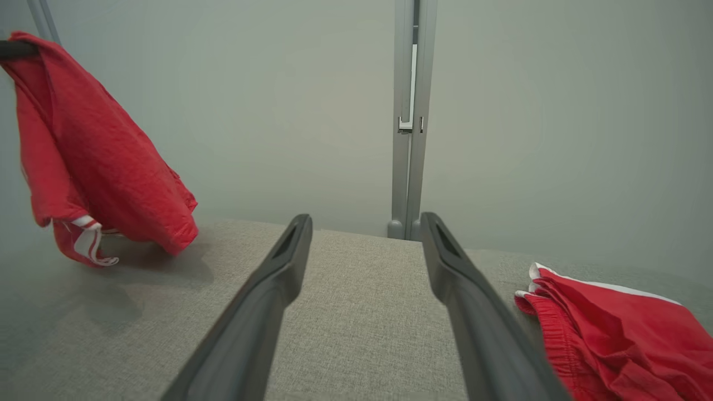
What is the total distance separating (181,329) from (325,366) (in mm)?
142

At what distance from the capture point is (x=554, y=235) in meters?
0.592

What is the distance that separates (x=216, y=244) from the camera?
0.381 m

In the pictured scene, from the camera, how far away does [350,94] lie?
1.892ft

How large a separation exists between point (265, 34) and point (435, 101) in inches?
14.82

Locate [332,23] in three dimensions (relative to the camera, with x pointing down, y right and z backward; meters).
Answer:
(-0.336, -0.044, -0.526)

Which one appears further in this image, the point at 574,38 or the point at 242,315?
the point at 574,38

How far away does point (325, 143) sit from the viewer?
63.3 centimetres

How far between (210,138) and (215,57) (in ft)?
0.645

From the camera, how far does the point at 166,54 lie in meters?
0.620

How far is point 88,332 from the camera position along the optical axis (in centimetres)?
24.5

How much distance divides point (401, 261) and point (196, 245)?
28.1cm

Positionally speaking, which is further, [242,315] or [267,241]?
[267,241]

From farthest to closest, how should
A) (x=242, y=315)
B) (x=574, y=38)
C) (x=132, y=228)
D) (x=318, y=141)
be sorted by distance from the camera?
(x=318, y=141)
(x=574, y=38)
(x=132, y=228)
(x=242, y=315)

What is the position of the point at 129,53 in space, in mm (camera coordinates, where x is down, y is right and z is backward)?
(-348, -545, -638)

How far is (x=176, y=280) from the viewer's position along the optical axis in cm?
30.8

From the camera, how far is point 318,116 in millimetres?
610

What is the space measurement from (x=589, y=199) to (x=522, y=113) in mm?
223

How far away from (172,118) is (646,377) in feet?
2.939

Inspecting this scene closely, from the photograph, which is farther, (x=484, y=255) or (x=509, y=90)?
(x=509, y=90)

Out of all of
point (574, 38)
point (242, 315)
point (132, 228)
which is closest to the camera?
point (242, 315)

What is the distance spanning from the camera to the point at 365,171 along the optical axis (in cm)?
64.1

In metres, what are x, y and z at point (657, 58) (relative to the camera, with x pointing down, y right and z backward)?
(-0.219, 0.480, -0.404)
